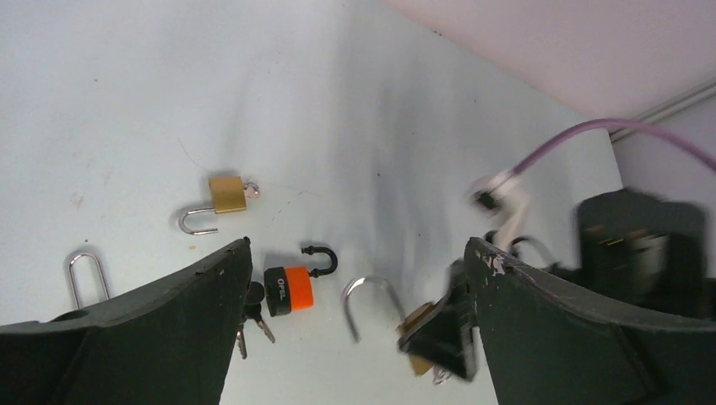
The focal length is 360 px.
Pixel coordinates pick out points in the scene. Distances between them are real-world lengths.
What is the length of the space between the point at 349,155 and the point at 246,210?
15.4cm

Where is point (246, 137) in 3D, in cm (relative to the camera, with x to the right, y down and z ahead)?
(-12.8, -7.4, 40.9)

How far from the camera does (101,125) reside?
13.45 inches

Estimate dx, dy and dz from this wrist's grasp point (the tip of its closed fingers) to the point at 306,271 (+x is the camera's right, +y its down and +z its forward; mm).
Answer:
(-53, 51, 222)

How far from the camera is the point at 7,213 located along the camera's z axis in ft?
0.941

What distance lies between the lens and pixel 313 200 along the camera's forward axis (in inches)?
16.58

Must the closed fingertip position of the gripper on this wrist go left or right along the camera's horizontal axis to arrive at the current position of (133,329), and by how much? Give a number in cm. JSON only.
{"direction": "left", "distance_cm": 4.4}

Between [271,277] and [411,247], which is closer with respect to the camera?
[271,277]

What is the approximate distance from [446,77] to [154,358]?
638mm

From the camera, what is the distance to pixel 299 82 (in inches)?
18.60

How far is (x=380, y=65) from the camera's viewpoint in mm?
560

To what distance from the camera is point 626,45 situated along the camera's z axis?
67.7cm

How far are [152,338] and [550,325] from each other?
89 mm

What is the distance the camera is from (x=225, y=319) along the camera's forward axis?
12.0 cm

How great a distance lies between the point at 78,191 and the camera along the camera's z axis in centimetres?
31.4

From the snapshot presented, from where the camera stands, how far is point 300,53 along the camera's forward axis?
0.491 metres

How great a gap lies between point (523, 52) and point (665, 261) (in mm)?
615

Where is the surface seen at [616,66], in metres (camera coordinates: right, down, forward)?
(0.516, -0.275, 0.724)

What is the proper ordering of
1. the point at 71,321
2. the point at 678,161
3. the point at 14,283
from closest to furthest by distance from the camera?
the point at 71,321 → the point at 14,283 → the point at 678,161

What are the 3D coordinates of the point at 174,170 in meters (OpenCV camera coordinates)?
(-0.185, -0.032, 0.359)

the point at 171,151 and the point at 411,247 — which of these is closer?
the point at 171,151

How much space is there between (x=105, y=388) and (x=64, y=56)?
409 mm

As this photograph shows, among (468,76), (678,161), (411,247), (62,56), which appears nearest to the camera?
(62,56)

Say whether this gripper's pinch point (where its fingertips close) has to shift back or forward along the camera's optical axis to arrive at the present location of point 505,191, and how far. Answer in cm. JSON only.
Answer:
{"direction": "forward", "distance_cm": 14.0}

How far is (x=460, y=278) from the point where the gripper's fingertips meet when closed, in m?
0.157

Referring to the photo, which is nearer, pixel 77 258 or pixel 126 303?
pixel 126 303

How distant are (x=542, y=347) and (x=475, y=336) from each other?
0.228 m
